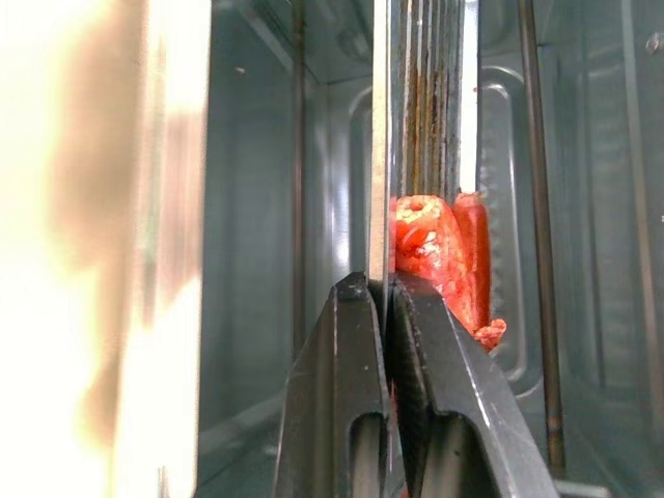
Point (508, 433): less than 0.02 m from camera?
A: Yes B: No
B
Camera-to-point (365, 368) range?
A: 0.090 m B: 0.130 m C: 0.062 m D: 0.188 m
C
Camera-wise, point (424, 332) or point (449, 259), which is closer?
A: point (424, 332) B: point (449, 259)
A
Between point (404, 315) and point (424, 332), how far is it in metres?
0.006 m
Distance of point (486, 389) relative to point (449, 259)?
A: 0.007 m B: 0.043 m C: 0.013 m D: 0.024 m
B
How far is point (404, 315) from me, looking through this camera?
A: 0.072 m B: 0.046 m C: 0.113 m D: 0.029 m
A
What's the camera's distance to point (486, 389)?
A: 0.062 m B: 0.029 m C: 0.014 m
A
